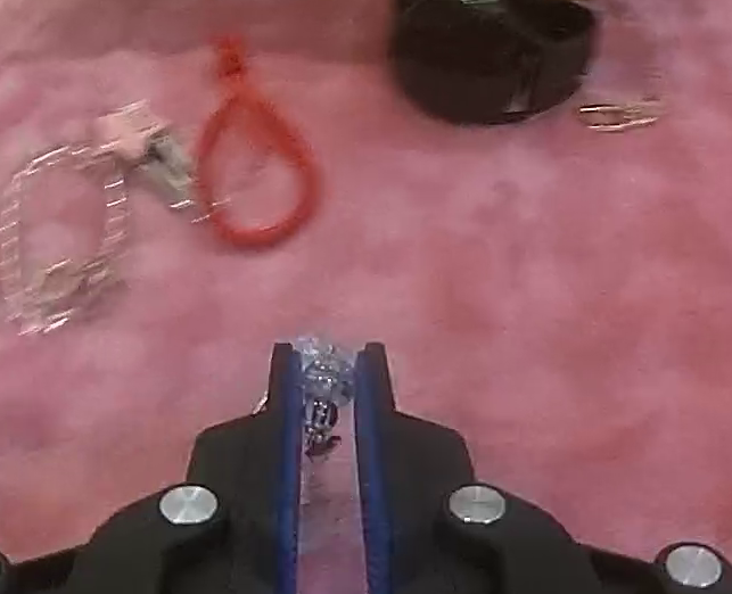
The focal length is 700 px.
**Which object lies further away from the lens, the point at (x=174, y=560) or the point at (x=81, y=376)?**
point at (x=81, y=376)

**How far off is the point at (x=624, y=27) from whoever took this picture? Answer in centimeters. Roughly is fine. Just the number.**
24

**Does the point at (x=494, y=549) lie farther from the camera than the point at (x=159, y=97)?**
no

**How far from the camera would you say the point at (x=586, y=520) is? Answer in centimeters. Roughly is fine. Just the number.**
13

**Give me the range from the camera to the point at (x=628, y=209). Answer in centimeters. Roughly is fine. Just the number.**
18

